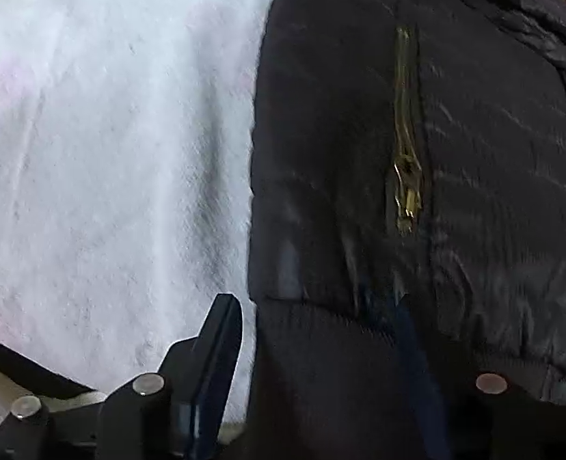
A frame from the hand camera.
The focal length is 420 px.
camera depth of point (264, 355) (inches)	5.2
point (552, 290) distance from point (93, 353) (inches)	8.3
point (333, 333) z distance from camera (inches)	5.3
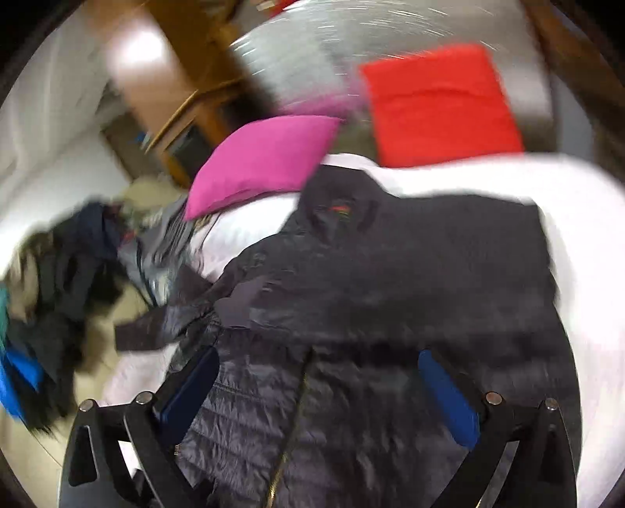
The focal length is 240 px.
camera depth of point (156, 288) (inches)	22.3
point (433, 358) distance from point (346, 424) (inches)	5.0
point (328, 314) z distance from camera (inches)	9.8
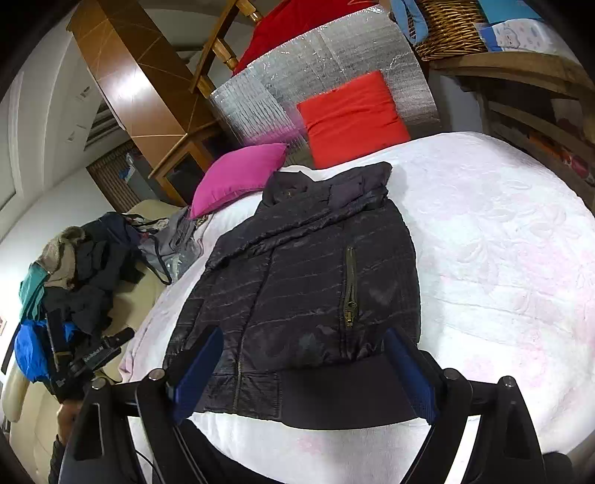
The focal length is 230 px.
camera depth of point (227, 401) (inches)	10.5
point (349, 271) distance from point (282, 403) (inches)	7.6
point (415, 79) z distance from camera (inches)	24.4
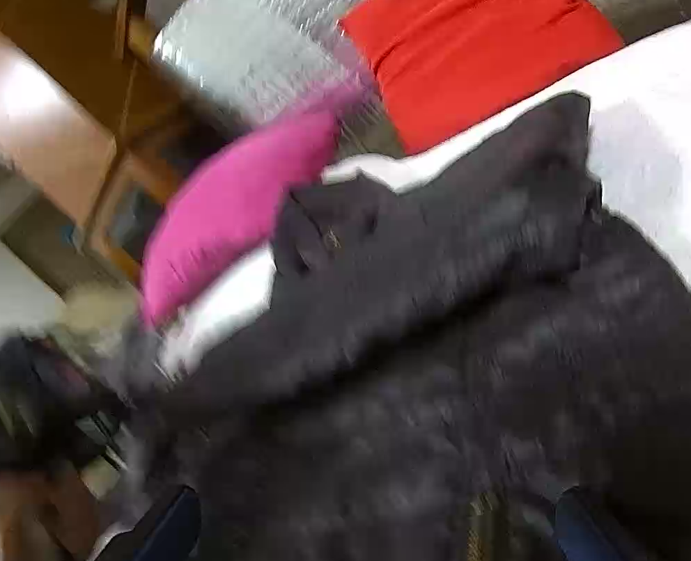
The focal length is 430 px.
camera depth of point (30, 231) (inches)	140.4
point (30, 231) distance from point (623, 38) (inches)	189.3
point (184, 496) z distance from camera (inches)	3.9
